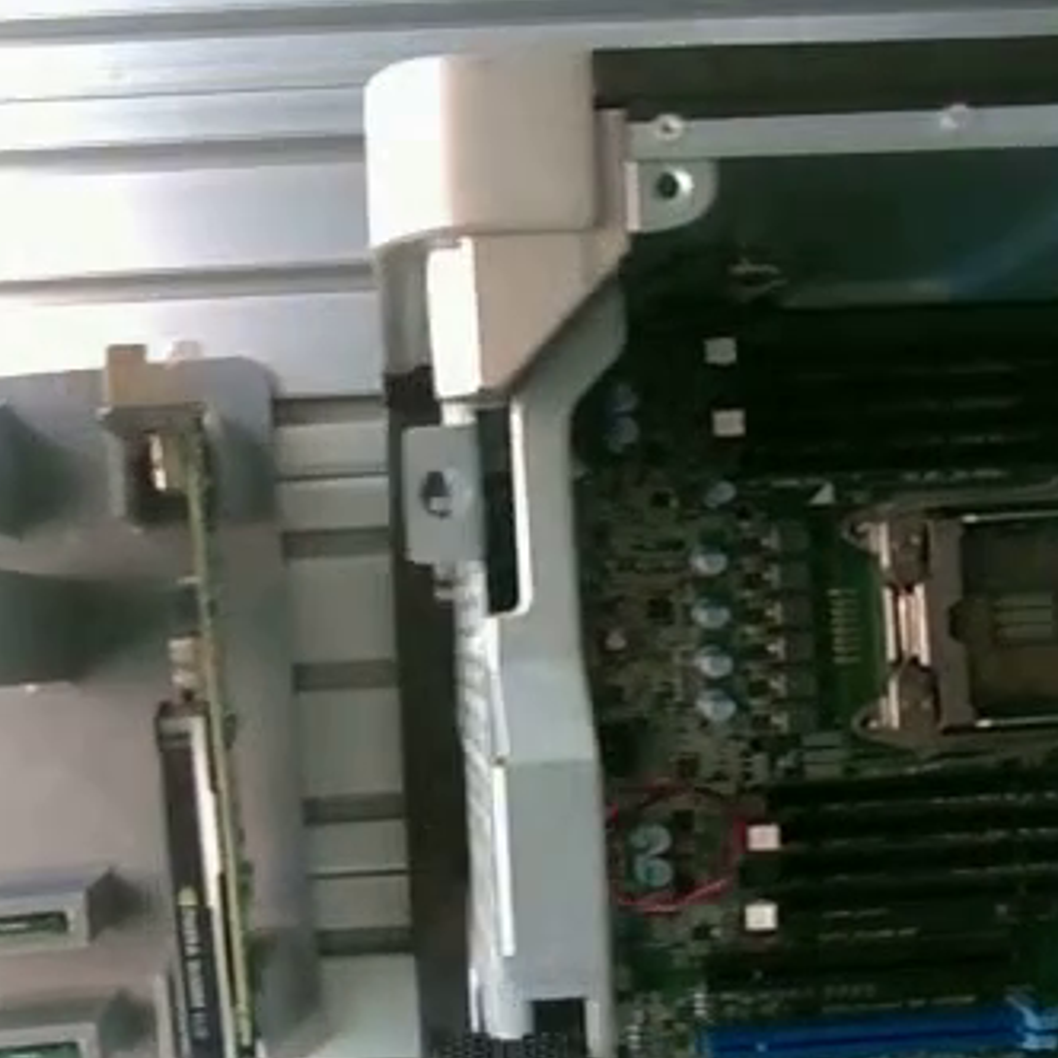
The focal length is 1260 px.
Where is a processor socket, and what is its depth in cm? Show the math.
Position in the image: (1024, 607)
Edge pixels: (1010, 493), (1027, 731)
Size in the image = sqrt((1027 - 1010)^2 + (731 - 493)^2) = 239 px
Real size: about 6.9 cm
Depth = focal length * real size / size in the image = 1260 * 6.9 / 239 = 36.4 cm
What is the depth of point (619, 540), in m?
0.36
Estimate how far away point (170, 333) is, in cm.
37.8
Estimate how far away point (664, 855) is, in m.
0.36
